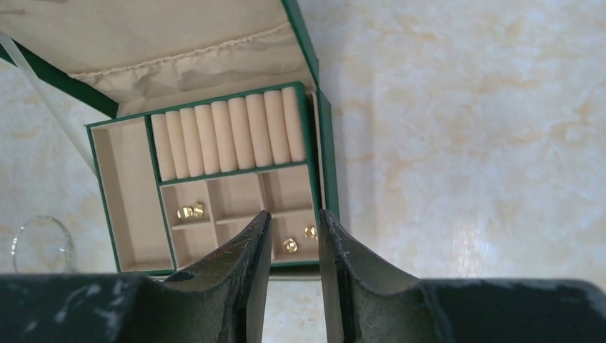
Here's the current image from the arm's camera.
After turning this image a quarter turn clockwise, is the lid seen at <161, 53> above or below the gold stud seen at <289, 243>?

Above.

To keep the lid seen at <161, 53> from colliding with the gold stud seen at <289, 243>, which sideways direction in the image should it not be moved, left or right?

Right.

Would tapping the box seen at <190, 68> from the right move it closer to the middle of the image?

No.

